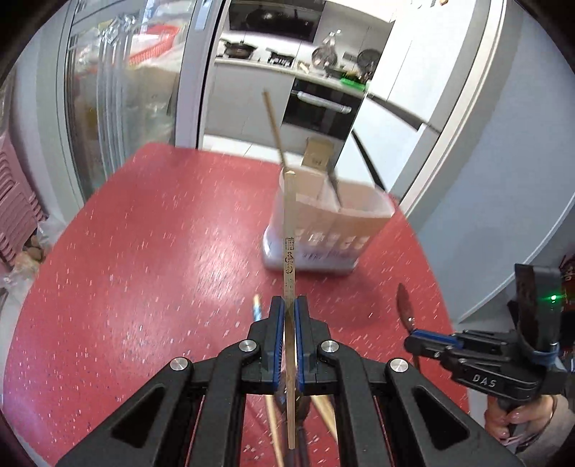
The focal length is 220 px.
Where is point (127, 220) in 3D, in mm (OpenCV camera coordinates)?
(-272, -41, 297)

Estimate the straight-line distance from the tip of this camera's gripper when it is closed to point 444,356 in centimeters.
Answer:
16.2

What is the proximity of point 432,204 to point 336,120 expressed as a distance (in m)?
1.526

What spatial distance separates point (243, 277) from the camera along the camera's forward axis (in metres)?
0.293

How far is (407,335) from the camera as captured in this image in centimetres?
28.9

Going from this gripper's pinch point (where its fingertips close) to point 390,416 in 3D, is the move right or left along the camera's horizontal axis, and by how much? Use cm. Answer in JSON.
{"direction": "right", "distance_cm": 3.3}

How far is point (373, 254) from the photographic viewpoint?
0.397 meters

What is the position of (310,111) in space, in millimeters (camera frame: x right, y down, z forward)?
(170, -1140, 1644)

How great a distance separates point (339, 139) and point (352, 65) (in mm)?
908

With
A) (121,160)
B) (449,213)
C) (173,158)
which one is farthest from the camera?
(121,160)

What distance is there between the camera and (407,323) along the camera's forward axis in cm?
30.5

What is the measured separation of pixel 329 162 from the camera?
69.68 inches

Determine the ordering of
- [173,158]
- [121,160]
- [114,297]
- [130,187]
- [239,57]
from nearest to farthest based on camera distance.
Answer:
1. [114,297]
2. [130,187]
3. [173,158]
4. [121,160]
5. [239,57]

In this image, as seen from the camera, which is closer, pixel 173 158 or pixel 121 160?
pixel 173 158

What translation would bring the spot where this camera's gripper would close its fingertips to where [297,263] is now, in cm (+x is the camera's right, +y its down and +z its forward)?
(0.9, -1.0, 15.8)

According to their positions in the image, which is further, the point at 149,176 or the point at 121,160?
the point at 121,160

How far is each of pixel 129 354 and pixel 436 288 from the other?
51.9cm

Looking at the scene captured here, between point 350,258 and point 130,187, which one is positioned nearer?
point 350,258

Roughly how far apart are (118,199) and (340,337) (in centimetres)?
44.6

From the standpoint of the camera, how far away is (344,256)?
285mm

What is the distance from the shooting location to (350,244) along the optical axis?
26.7 centimetres

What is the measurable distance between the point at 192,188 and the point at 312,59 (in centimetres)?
218.6

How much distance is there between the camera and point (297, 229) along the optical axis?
24.1cm

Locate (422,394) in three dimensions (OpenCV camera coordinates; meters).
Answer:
(0.043, 0.048, 0.050)

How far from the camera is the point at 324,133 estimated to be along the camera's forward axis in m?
1.772

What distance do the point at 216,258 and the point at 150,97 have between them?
660mm

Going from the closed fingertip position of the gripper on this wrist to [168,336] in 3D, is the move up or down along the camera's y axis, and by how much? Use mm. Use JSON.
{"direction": "down", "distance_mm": 69}
